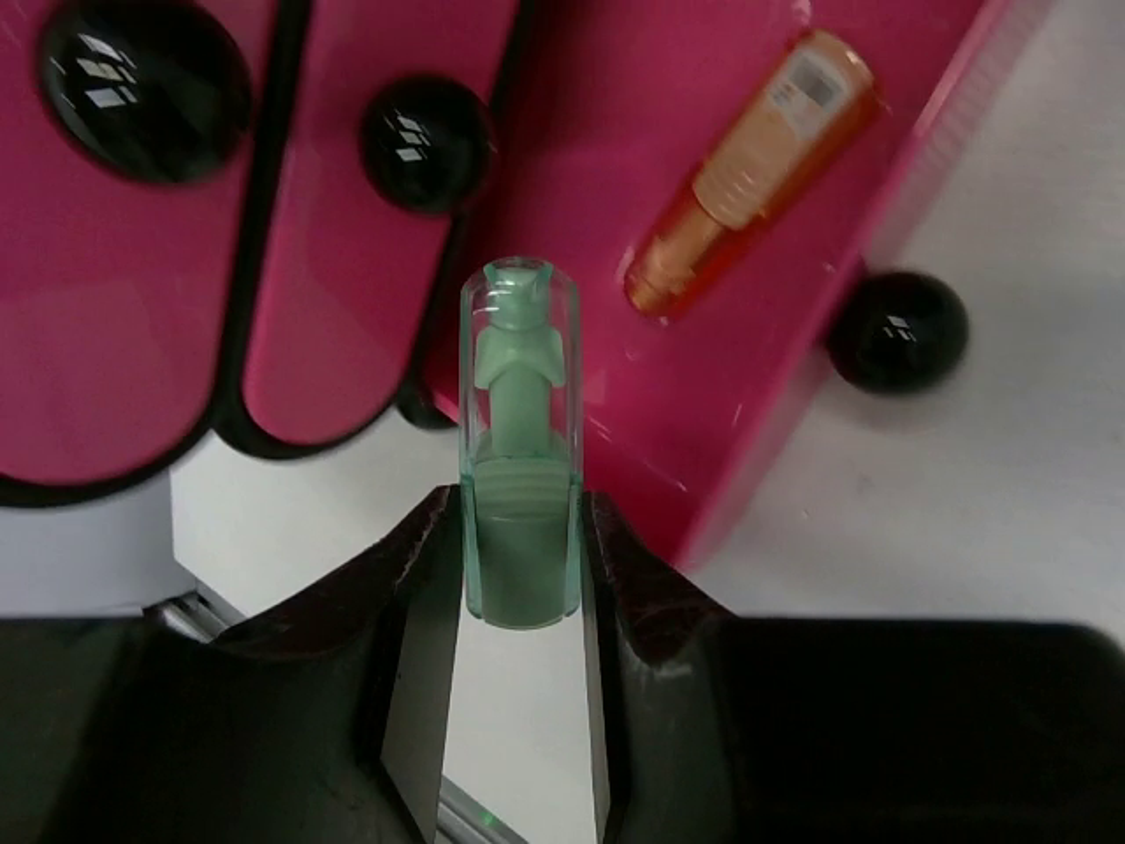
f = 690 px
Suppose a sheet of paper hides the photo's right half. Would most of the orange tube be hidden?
yes
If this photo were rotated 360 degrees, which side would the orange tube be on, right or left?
right
